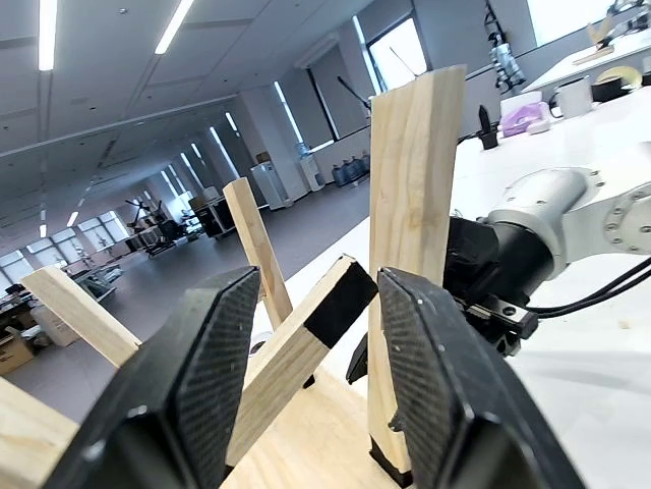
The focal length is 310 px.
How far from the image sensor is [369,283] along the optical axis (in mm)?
138

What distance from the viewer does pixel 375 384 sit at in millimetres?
196

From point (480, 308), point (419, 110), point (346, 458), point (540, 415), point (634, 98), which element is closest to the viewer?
point (540, 415)

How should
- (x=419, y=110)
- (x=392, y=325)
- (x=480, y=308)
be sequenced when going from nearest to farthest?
(x=392, y=325) → (x=419, y=110) → (x=480, y=308)

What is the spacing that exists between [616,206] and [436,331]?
0.694 ft

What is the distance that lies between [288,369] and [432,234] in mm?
87

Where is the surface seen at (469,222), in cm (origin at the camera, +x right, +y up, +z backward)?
(8.3, 2.2, -17.7)

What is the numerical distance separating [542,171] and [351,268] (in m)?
0.198

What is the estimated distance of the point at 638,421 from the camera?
19.1 centimetres

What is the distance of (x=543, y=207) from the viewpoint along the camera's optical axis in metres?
0.208

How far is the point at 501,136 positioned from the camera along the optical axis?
1.031m

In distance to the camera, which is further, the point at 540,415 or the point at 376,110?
the point at 376,110

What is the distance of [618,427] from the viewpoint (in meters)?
0.192

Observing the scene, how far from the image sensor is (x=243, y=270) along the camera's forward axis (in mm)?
92

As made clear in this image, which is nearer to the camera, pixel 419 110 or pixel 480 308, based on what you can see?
pixel 419 110

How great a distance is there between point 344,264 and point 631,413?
0.222m

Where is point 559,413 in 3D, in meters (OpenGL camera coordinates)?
(0.165, -0.107, -0.217)

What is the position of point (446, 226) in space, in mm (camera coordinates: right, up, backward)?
(54, 15, -137)

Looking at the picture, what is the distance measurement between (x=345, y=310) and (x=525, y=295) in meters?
0.136

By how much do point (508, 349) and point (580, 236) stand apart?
0.098m

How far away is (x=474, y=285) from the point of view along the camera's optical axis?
18.7 cm

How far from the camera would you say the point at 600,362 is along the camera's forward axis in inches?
9.29

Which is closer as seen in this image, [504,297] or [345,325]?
[345,325]
